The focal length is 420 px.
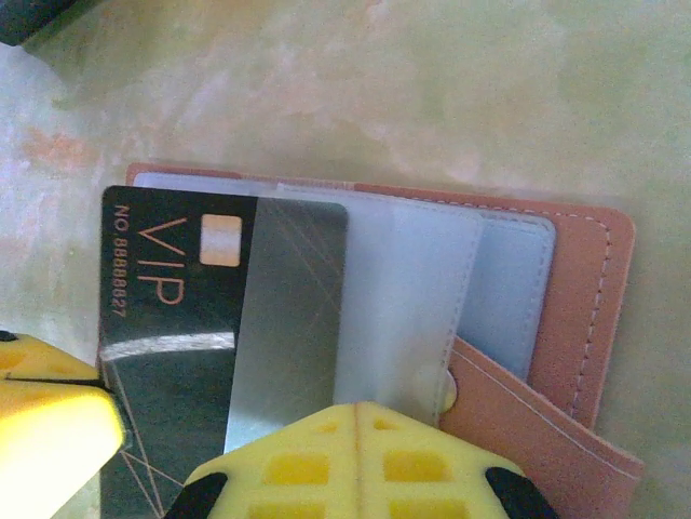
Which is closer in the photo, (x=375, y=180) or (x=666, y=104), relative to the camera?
(x=666, y=104)

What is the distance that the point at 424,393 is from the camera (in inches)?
3.36

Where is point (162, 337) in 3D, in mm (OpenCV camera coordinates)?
(-43, 18, 97)

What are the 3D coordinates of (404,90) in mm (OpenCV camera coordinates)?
(14, -42, 103)

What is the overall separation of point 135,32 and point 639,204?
7.60 inches

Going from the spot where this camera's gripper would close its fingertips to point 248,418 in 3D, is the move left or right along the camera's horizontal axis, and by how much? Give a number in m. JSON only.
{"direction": "left", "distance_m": 0.025}

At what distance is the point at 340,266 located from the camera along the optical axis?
0.09 m

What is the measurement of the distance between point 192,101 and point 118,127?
4.9cm

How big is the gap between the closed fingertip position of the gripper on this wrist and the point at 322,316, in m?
0.03

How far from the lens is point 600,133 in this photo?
0.260 feet

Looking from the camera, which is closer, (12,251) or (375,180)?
(375,180)

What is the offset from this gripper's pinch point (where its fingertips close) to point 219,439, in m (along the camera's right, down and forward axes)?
(-0.033, 0.006, 0.007)

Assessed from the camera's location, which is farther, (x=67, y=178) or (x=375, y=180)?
(x=67, y=178)

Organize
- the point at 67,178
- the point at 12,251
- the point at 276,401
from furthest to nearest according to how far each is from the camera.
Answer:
the point at 12,251, the point at 67,178, the point at 276,401

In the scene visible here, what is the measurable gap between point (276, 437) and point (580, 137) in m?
0.08

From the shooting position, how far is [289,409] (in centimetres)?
9.7

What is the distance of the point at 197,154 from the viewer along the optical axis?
14.5 centimetres

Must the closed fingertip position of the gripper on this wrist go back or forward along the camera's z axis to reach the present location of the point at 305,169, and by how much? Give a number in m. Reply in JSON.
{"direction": "forward", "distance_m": 0.025}

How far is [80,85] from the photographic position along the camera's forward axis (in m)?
0.20

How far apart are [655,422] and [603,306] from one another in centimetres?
2.1

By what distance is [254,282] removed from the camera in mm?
95

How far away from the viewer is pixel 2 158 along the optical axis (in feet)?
0.80

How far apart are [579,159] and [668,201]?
0.66 inches

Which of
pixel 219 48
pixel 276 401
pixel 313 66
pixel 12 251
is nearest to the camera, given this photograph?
pixel 276 401

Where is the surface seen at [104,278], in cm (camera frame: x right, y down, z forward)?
(-5.6, 0.4, 9.5)

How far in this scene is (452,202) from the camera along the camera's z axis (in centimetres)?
9.4

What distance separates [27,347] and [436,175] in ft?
0.36
